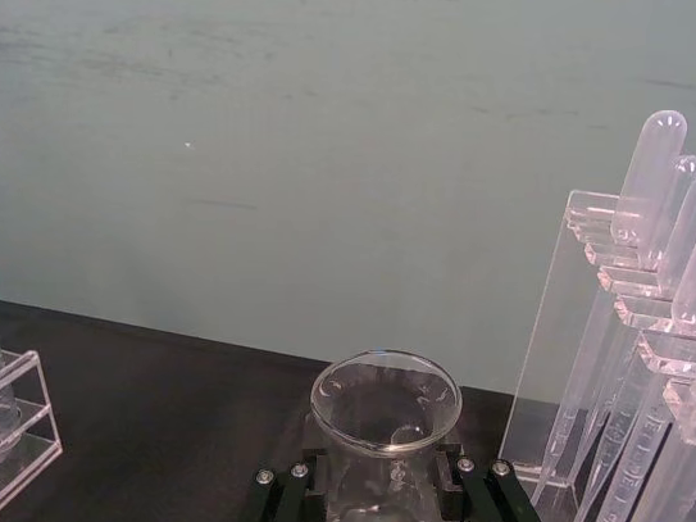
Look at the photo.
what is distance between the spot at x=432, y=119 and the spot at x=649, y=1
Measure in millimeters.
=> 269 mm
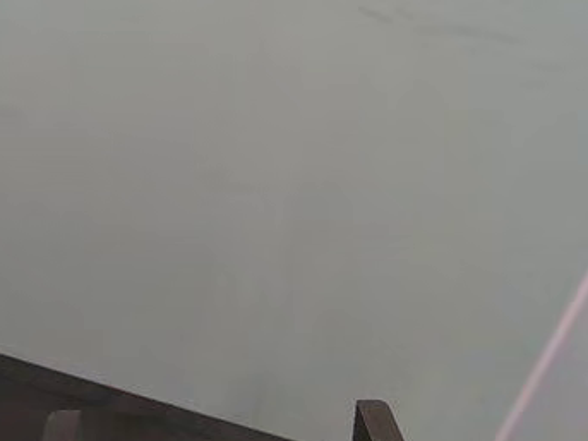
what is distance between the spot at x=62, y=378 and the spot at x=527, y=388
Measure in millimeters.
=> 565 mm
